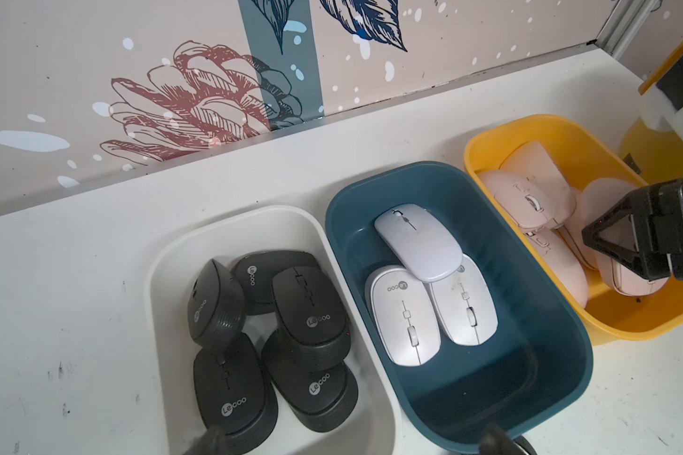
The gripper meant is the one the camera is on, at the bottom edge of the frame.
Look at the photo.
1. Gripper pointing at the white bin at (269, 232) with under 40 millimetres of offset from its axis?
no
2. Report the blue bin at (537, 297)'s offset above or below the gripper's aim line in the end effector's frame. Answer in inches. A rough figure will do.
Shift 3 inches down.
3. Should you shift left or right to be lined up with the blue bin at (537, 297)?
Should be right.
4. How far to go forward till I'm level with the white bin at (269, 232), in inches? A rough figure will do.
Something like 10 inches.
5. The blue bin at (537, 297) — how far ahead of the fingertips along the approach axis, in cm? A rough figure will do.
18 centimetres along the approach axis.
